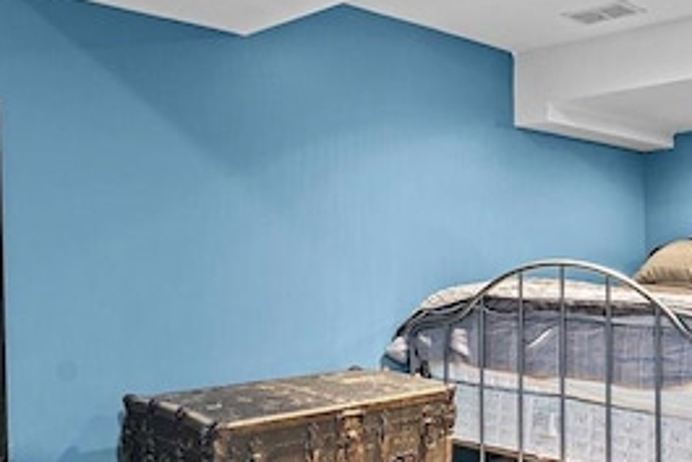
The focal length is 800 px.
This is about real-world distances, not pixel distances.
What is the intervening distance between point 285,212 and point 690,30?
2.06 meters

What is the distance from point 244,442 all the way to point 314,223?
1.27 m

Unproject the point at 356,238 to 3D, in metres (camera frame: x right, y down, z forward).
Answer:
(0.06, 0.04, 3.58)

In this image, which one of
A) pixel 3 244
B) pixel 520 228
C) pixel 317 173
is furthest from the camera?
pixel 520 228

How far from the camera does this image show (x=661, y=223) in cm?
512

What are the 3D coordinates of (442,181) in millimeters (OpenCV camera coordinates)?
(496, -244, 3959)

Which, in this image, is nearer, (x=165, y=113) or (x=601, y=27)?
(x=165, y=113)

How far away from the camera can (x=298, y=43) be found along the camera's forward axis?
343 cm

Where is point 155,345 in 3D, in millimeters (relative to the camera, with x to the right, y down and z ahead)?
(-658, 415, 2965)

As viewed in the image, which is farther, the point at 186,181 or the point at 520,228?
the point at 520,228

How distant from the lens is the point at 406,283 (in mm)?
3774

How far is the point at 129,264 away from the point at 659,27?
2639 millimetres

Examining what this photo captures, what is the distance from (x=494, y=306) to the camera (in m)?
3.25

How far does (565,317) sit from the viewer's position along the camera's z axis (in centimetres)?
295

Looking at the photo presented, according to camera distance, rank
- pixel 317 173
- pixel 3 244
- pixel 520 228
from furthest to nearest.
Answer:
pixel 520 228 → pixel 317 173 → pixel 3 244

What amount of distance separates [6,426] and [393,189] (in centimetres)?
186

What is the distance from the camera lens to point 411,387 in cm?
287

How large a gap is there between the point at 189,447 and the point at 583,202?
3.15m

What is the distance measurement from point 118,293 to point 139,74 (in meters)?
0.77

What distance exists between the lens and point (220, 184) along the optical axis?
124 inches

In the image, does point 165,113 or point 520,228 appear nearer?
point 165,113

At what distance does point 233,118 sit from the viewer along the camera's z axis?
3.20 m

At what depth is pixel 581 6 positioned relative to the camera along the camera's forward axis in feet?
11.5
